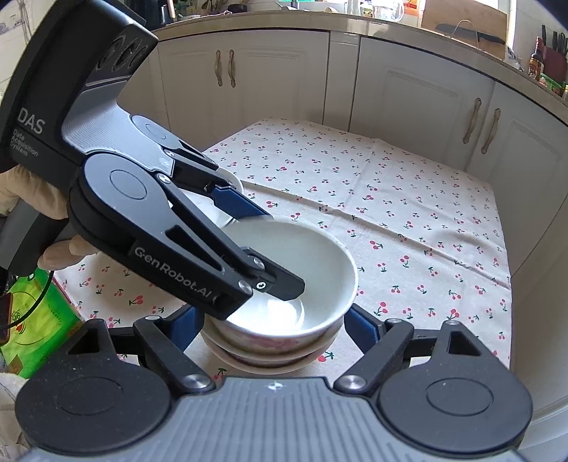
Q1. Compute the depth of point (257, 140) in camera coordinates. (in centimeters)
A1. 50.7cm.

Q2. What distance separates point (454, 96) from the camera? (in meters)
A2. 0.492m.

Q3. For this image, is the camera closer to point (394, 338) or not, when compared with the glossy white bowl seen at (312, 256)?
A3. Yes.

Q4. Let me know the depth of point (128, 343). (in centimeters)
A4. 8.3cm.

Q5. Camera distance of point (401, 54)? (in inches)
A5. 19.5in.

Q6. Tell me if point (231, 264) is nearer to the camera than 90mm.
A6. No.

